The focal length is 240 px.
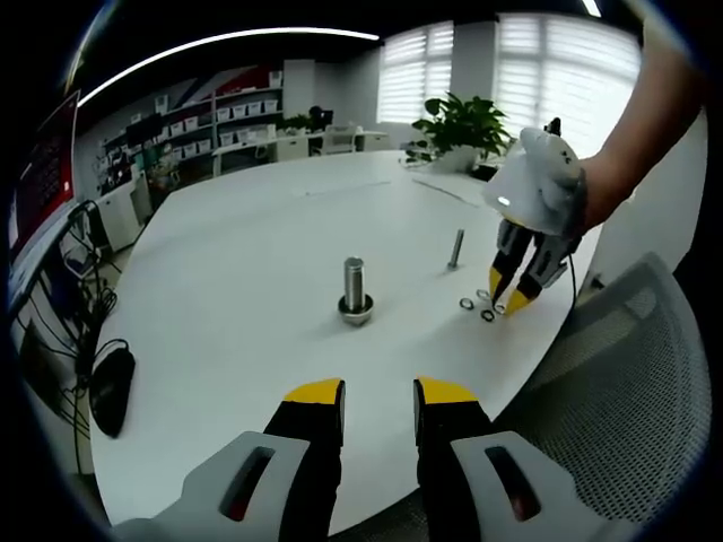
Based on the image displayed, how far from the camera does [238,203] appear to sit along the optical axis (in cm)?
52.7

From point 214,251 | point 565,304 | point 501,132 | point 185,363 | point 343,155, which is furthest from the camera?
point 343,155

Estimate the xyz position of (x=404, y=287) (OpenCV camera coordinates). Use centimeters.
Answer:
(3.6, 1.5, 29.6)

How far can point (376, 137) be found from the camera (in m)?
2.67

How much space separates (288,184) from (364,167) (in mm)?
327

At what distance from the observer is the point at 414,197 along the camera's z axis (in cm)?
57.9

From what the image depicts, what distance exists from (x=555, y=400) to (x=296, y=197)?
630 millimetres

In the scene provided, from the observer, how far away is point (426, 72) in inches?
96.60

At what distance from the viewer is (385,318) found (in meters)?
0.25

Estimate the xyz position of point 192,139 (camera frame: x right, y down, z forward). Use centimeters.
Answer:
(-365.5, -270.7, 314.3)

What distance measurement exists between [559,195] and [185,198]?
3.175 feet

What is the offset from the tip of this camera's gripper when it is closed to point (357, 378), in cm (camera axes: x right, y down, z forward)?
(-1.3, 4.0, 7.0)

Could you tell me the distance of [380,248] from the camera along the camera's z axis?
36.7 centimetres

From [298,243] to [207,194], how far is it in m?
0.55

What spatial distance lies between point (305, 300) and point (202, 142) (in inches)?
207.48

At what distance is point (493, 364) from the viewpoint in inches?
8.12

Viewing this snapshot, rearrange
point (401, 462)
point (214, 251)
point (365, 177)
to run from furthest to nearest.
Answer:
1. point (365, 177)
2. point (214, 251)
3. point (401, 462)

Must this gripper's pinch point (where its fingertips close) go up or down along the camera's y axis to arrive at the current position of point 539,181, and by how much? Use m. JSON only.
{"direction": "up", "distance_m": 0.113}

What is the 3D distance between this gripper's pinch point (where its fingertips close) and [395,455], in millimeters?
86

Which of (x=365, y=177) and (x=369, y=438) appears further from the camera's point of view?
(x=365, y=177)

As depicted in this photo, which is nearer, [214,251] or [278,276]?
[278,276]

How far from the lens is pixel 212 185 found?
2.355 feet

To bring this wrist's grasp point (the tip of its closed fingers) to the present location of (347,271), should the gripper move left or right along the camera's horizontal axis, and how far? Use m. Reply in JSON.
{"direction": "left", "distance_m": 0.023}

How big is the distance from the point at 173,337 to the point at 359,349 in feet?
0.74

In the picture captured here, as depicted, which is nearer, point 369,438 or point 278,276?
point 369,438

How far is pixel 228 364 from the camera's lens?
190 mm

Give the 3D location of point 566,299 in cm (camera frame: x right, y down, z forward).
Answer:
(29.8, 3.9, 28.6)
